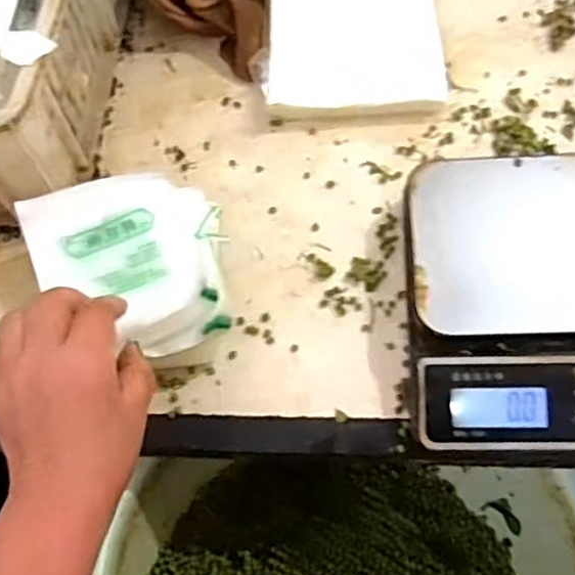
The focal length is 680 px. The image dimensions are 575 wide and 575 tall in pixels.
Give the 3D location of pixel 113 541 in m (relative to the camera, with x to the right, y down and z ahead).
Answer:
(-0.126, 0.185, 0.497)

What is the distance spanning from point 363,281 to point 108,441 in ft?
0.758

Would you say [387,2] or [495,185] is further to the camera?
[387,2]

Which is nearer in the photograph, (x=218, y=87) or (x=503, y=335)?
(x=503, y=335)

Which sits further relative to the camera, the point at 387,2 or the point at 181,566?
the point at 387,2

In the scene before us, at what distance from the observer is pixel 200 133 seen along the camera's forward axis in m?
0.618

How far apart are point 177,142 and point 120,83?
0.325 feet

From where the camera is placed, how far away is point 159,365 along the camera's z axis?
0.505 m

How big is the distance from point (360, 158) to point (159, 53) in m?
0.240

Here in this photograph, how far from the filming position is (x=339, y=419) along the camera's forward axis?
0.470 meters

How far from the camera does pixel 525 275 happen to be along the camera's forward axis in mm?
459

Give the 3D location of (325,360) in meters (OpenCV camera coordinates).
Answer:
(0.028, 0.054, 0.494)

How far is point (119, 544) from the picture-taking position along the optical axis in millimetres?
503

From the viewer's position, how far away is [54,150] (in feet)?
1.797

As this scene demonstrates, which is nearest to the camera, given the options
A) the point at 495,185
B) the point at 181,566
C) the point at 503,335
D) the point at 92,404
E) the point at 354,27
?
the point at 92,404

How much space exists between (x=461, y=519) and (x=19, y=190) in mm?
471

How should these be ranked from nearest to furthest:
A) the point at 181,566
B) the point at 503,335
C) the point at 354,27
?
the point at 503,335
the point at 181,566
the point at 354,27

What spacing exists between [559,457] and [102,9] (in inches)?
21.34

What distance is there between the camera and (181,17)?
65.1cm

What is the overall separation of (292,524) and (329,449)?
159 millimetres

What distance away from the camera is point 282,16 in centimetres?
63.5

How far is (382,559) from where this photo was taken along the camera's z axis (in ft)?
1.871

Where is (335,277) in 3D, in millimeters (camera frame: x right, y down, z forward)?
(37, -7, 525)
